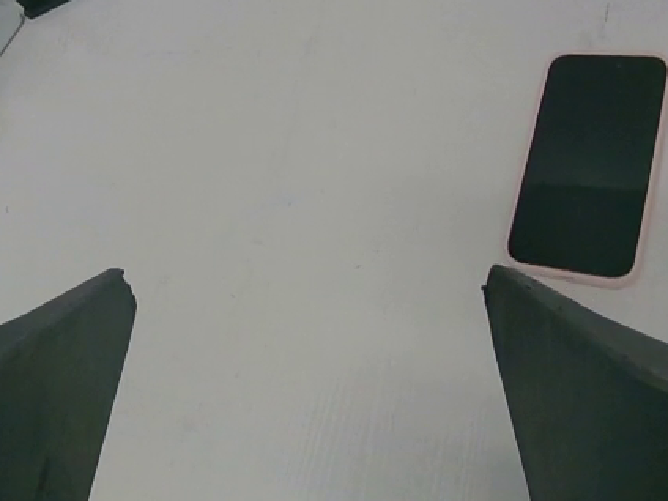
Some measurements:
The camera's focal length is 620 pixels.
camera range to point x=25, y=475: 9.6 cm
camera range to point x=569, y=268: 35.7 cm
camera range to point x=348, y=437: 38.5 cm
camera range to point x=336, y=465: 38.3 cm
camera range to point x=531, y=22: 42.9 cm
camera range to point x=575, y=131: 38.1 cm
